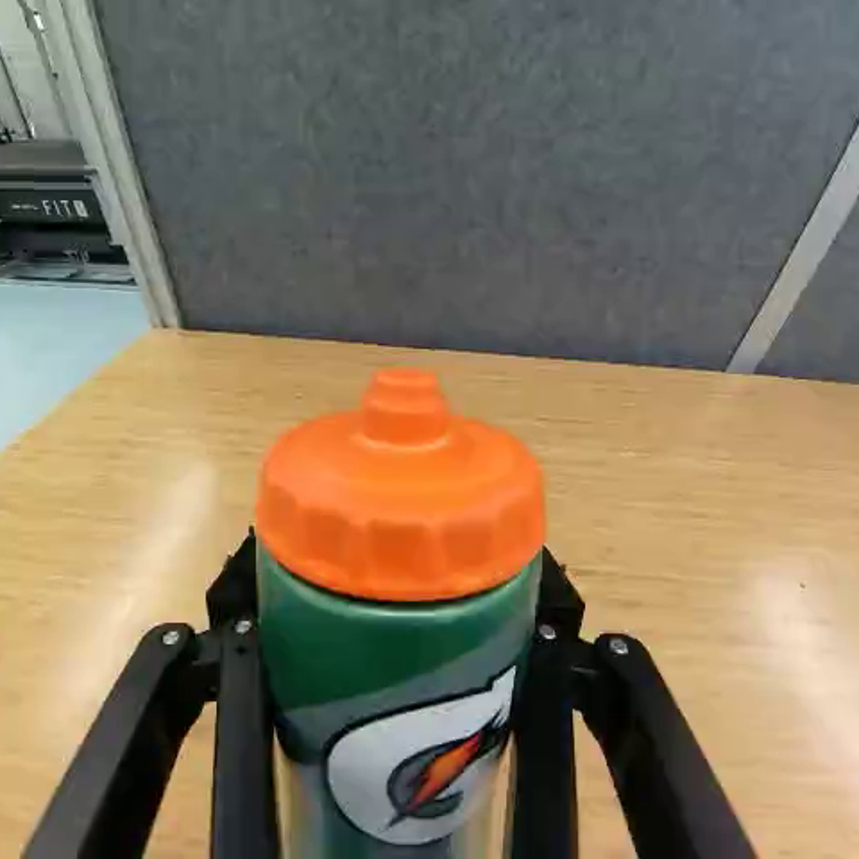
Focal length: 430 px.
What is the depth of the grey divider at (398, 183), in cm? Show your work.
Physical size ≈ 80.4 cm
Endpoints: (145, 183), (824, 183)
Size in the image = 824 - 145 = 679 px
Distance from the camera = focal length × physical size / size in the image = 430 × 80.4 / 679 = 50.9 cm
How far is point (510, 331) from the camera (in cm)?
61.7
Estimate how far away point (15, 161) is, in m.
2.292
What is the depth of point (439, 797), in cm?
10.0
